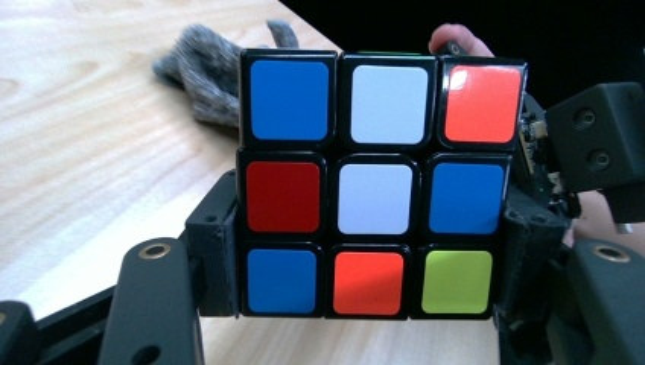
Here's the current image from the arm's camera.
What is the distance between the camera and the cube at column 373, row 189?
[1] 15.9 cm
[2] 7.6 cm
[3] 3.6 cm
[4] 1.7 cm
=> 2
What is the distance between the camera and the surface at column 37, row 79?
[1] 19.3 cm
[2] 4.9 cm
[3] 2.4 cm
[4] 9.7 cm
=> 1
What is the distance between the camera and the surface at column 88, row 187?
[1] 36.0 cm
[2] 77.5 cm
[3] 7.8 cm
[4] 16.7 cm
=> 4
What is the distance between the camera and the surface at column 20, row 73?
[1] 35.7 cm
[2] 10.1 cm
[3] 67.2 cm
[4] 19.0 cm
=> 4
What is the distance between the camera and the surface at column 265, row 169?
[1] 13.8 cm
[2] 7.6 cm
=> 2
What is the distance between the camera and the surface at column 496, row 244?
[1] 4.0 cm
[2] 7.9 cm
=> 2
